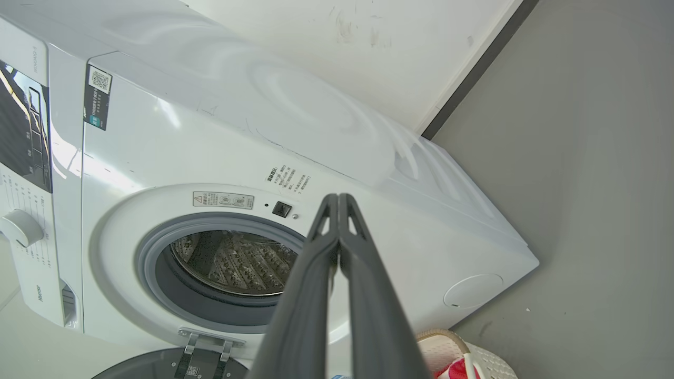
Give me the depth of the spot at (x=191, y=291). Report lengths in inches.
21.8 in
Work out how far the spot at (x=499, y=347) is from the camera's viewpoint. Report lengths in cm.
49.1 cm
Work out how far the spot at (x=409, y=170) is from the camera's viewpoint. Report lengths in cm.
49.6 cm
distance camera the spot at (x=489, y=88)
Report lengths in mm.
801 mm
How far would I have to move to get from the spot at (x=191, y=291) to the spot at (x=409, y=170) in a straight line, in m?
0.523 m
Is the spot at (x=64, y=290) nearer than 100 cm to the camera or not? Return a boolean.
true
